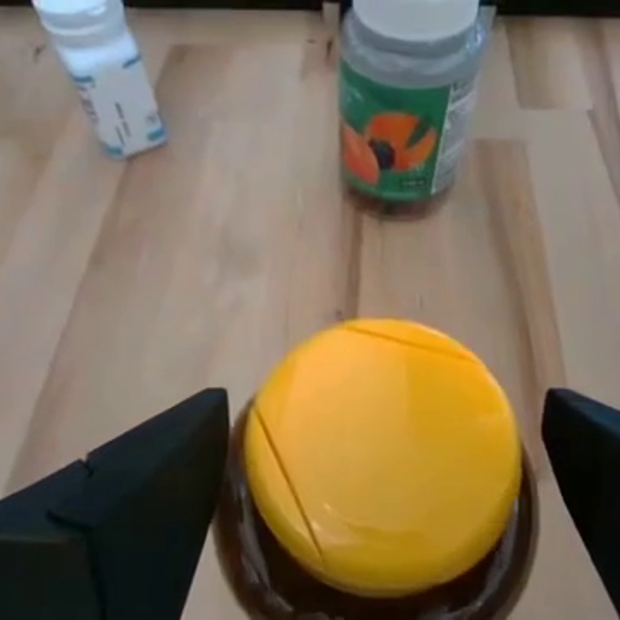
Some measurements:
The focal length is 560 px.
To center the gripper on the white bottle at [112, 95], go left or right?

left

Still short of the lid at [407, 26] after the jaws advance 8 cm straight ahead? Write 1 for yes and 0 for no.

1

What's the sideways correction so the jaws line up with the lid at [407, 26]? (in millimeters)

right 15 mm

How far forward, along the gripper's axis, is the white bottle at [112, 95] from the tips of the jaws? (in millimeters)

214 mm

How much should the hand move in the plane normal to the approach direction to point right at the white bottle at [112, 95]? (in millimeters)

left 129 mm, up 60 mm

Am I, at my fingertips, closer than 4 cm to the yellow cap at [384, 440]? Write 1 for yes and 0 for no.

1

